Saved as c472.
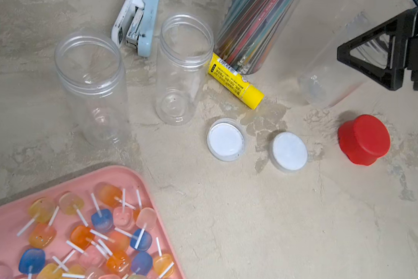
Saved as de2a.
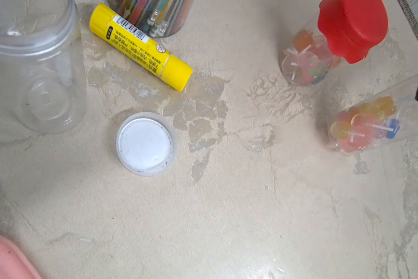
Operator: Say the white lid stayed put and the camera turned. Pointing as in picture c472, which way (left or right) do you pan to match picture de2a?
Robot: right
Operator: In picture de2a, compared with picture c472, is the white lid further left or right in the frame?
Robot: left
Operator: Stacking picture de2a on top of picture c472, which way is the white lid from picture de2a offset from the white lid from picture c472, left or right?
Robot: left
